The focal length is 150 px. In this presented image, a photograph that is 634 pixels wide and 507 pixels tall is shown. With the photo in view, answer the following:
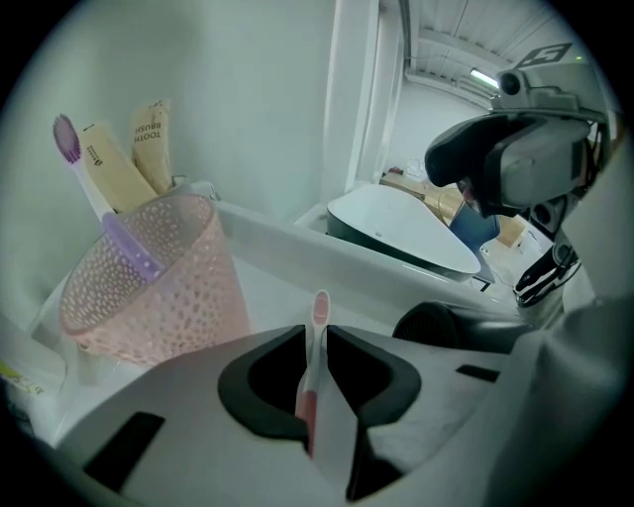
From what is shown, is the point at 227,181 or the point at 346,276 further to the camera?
the point at 227,181

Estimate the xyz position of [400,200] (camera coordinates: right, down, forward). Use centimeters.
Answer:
(79.4, -50.2, 126.5)

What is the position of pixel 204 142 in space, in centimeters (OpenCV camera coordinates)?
(-25.7, -25.6, 24.8)

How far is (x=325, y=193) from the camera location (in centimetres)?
95.8

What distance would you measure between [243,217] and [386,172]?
390.4cm

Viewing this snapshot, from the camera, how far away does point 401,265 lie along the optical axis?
0.133m

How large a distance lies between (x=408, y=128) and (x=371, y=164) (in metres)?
2.269

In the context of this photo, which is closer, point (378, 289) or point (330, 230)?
point (378, 289)

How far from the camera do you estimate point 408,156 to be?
107.98 inches

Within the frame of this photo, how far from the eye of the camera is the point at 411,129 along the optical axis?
92.51 inches

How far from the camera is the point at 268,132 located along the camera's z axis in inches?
15.58

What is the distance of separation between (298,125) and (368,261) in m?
0.649

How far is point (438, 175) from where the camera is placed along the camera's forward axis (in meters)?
0.068

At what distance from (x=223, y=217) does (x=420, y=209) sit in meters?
1.372

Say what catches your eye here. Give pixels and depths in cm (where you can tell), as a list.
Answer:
- purple brush (112,225)
- counter (287,260): 16.5 cm

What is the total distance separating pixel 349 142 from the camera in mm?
713

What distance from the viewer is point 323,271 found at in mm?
156

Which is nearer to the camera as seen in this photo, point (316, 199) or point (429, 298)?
point (429, 298)
